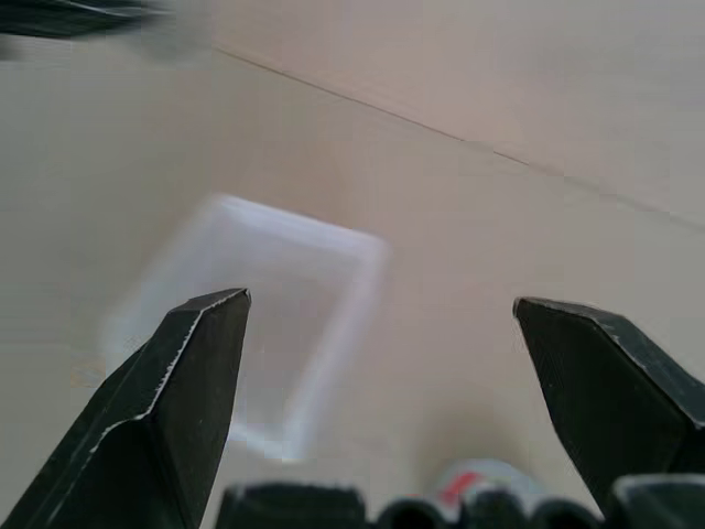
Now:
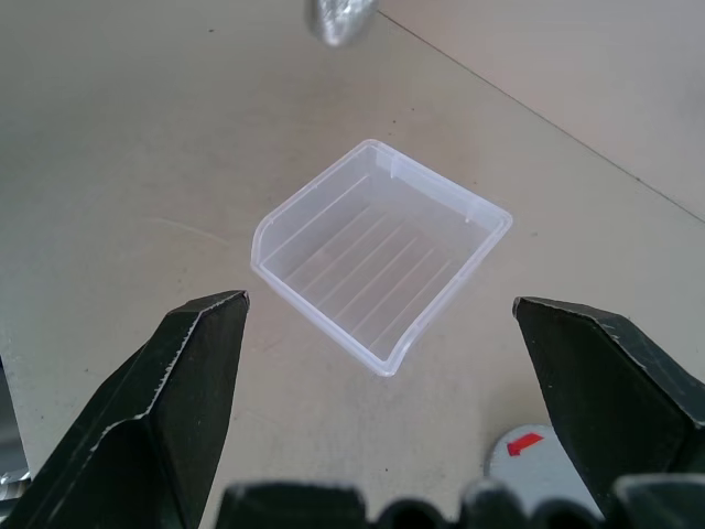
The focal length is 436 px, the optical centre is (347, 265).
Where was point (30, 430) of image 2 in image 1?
out of view
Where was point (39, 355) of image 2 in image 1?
out of view
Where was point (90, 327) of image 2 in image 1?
out of view
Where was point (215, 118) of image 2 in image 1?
[73, 211]
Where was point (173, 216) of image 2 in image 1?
[40, 338]
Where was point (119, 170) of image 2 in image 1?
out of view
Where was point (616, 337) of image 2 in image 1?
on the gripper
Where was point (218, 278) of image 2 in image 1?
hidden
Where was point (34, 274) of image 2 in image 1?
out of view
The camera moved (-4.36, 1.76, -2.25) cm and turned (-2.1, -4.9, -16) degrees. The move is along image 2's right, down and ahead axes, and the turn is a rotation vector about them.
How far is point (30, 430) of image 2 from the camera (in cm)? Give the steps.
In image 1: out of view, so can't triangulate
Estimated depth ≈ 20.5 cm
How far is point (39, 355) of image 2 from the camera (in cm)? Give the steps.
In image 1: out of view, so can't triangulate
Estimated depth ≈ 22.7 cm
